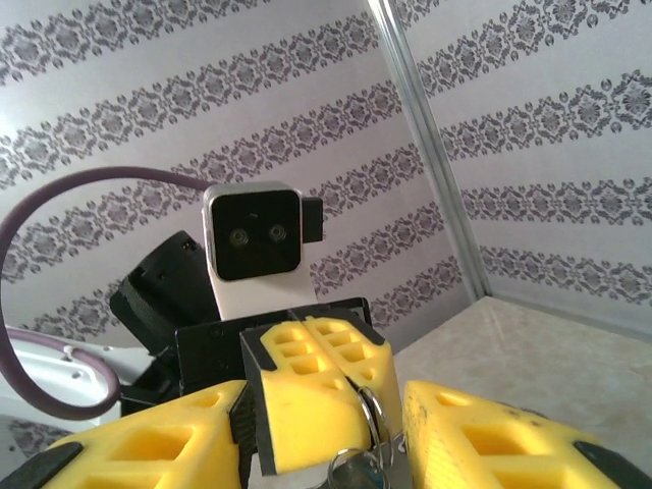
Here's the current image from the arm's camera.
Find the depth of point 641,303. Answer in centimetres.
60
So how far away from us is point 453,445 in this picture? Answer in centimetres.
6
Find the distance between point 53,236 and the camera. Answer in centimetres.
64
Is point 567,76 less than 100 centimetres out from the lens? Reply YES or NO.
YES.
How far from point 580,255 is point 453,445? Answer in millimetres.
717
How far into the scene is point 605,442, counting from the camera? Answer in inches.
18
